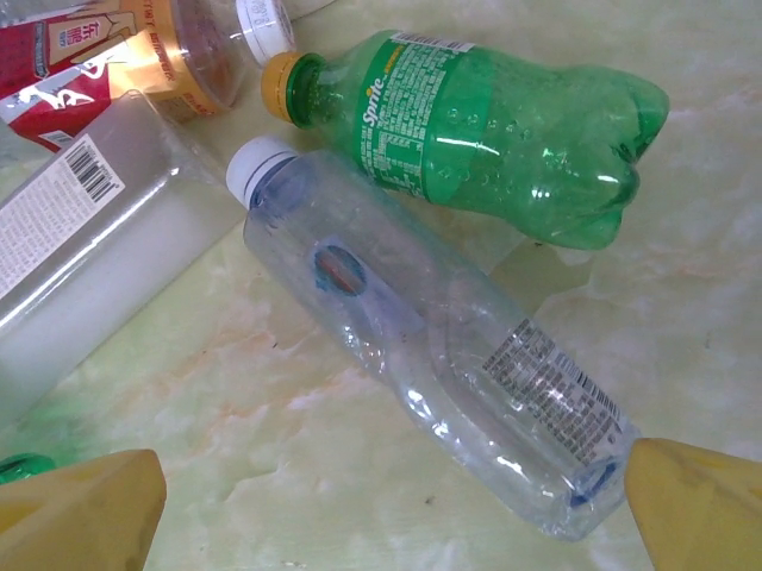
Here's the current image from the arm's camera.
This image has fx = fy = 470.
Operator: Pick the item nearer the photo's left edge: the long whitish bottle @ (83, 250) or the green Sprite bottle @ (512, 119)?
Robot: The long whitish bottle.
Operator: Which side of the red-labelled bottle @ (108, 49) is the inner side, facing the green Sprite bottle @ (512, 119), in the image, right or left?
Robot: Right.
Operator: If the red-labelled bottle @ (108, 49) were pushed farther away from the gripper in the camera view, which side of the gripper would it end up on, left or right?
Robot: Left.
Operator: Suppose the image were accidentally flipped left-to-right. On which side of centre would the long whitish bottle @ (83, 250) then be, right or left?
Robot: Right.
